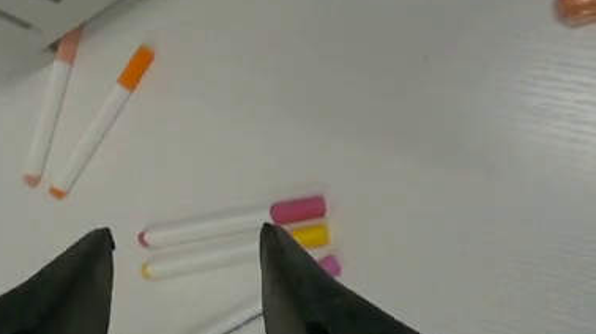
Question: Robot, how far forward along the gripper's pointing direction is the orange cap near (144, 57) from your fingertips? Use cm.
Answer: Something like 24.0 cm.

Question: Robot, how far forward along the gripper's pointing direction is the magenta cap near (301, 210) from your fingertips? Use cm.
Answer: Something like 12.2 cm.

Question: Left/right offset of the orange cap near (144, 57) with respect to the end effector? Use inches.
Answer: Roughly 1.4 in to the left for the orange cap near (144, 57).

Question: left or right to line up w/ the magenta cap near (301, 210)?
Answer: Right, I think.

